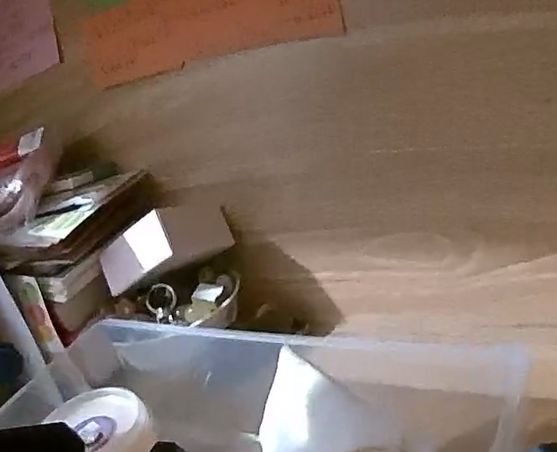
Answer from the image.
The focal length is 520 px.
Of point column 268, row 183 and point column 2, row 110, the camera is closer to point column 268, row 183.
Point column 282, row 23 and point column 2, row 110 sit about 11.8 in from each other.
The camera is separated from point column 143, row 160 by 16.2 in.
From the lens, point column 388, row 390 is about 9.1 in away.
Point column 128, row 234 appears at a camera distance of 13.8 in.
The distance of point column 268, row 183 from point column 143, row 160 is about 4.4 in.
